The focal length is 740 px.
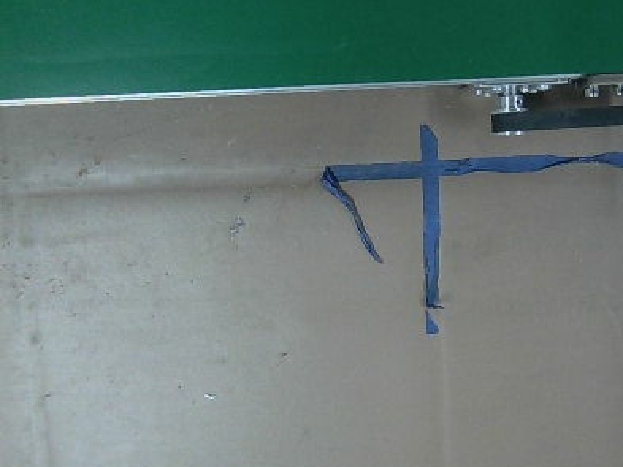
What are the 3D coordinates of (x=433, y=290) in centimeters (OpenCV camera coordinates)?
(7.5, 3.5, 45.1)

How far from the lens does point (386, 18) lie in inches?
14.43

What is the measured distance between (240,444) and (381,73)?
0.25m

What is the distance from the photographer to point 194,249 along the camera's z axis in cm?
45.9

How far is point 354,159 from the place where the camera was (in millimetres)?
446

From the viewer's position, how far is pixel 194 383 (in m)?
0.47

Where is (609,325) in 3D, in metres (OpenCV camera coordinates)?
(0.186, 0.058, 0.446)

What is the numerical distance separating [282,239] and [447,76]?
14.8 cm

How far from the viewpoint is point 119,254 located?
0.46 m

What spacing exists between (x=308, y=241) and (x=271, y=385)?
0.307 feet

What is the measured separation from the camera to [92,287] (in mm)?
465

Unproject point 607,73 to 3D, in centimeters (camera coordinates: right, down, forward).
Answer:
(14.9, -8.1, 36.0)

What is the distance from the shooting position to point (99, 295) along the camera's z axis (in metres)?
0.47

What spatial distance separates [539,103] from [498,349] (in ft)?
0.51

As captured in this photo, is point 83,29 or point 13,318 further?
point 13,318

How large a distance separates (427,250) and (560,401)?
12.9 centimetres

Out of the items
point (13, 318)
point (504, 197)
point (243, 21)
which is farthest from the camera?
point (13, 318)

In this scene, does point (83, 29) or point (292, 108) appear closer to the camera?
point (83, 29)

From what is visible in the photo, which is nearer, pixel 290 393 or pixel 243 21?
pixel 243 21

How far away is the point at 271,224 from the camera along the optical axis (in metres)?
0.45

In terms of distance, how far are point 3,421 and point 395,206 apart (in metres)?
0.28

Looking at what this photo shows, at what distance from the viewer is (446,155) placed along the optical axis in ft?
1.45

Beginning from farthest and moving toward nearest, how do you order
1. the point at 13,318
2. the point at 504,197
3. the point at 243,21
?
the point at 13,318 > the point at 504,197 > the point at 243,21
